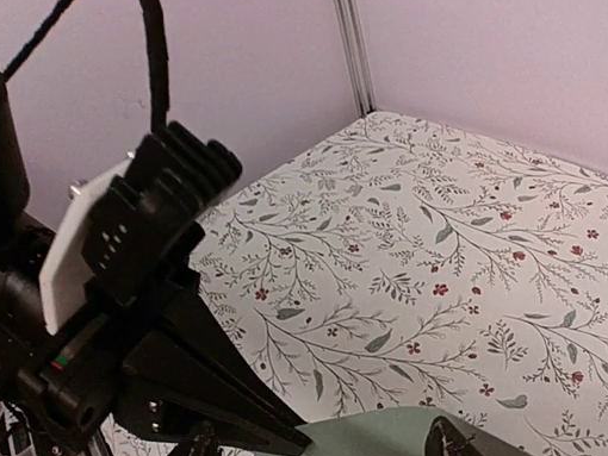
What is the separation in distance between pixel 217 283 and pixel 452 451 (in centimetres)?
46.8

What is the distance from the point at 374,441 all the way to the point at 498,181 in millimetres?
496

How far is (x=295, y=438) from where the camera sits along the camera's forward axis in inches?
5.73

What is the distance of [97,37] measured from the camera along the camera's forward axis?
495 mm

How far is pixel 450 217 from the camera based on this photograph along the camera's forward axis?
0.50 meters

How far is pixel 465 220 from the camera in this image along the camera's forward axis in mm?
490

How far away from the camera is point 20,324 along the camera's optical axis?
147 millimetres

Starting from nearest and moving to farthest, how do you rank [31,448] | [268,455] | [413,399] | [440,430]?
[440,430] → [268,455] → [413,399] → [31,448]

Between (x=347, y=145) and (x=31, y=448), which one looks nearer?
(x=31, y=448)

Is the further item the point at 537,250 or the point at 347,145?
the point at 347,145

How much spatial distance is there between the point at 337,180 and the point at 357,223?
0.381 ft

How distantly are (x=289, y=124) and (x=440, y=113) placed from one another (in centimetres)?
29.0

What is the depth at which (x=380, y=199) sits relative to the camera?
1.866ft

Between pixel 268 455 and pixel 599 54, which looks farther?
pixel 599 54

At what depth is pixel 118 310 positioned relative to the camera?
0.470 ft

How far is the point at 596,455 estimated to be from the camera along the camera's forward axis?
232 millimetres

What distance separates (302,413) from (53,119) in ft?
1.68

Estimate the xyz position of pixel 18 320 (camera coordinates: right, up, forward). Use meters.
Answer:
(-0.127, -0.041, 0.147)

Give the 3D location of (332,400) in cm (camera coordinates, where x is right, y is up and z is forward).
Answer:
(2.5, -15.9, 35.0)

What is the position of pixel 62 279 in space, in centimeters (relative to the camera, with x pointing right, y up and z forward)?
(-8.1, -1.7, 11.9)

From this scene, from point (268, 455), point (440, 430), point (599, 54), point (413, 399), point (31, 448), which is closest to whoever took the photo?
point (440, 430)

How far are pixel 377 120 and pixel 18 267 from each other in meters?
0.72

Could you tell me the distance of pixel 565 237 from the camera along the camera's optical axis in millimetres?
420
